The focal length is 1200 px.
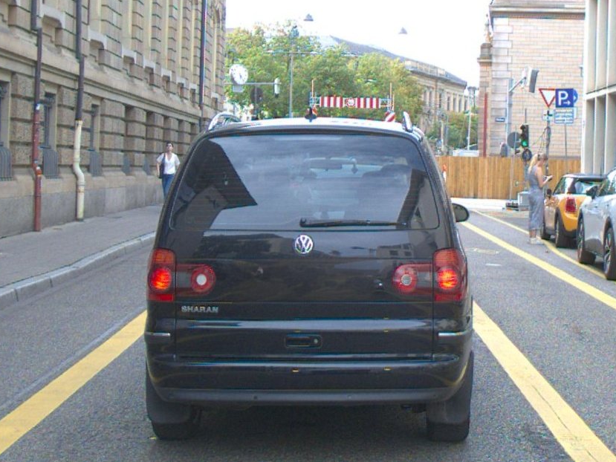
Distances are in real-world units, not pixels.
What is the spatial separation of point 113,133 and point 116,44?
7.01ft

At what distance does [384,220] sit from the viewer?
19.3 feet

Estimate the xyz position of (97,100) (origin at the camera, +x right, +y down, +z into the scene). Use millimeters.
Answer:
(-4948, -2942, 28453)

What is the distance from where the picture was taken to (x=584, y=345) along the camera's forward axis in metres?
10.4

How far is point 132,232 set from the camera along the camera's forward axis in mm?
23707

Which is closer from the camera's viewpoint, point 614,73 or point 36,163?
point 36,163

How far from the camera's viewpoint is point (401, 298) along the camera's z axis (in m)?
5.92

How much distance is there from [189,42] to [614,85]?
1531cm

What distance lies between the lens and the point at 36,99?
22.2 metres

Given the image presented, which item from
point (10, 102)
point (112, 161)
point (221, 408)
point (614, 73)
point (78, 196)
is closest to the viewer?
point (221, 408)

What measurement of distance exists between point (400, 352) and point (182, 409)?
1224 mm

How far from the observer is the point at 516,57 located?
63632 millimetres

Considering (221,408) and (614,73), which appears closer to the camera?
(221,408)

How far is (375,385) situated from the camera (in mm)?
5790

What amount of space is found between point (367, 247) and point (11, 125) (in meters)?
16.3

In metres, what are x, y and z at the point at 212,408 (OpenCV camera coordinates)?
(-0.48, 0.84, 6.08)

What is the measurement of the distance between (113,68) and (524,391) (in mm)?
23269

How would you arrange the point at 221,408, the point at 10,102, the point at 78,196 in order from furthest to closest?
the point at 78,196, the point at 10,102, the point at 221,408

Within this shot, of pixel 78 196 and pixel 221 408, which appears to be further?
pixel 78 196

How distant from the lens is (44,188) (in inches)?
887

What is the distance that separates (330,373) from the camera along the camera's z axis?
579 centimetres

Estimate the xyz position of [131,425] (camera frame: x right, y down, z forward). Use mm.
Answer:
(-1040, 1094, 7232)

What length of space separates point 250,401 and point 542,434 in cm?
192
